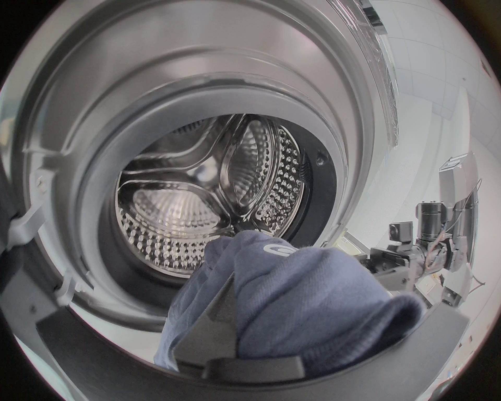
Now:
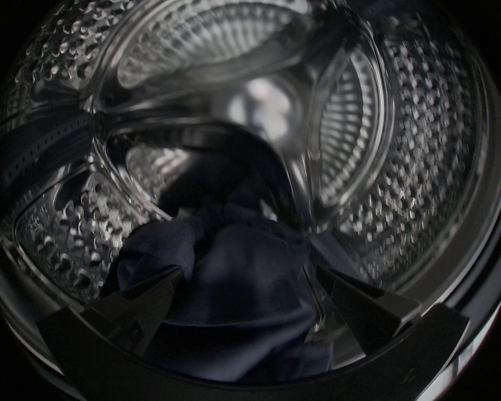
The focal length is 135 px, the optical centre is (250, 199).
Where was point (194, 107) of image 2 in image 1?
[172, 175]
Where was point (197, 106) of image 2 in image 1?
[173, 174]
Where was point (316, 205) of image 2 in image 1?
[236, 207]
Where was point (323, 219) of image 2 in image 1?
[241, 213]
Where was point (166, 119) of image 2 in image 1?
[158, 179]
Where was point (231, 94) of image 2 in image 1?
[187, 169]
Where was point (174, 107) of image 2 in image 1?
[162, 174]
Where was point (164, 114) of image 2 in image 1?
[157, 177]
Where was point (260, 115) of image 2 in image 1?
[200, 176]
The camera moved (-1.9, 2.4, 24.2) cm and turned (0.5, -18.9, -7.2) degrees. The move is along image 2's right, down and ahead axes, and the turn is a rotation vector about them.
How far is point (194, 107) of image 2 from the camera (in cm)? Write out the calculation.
Match in image 1: (172, 175)
Lens distortion: too large to triangulate
Depth: about 12.6 cm
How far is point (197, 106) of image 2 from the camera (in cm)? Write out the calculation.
Match in image 1: (173, 174)
Lens distortion: too large to triangulate
Depth: about 12.5 cm
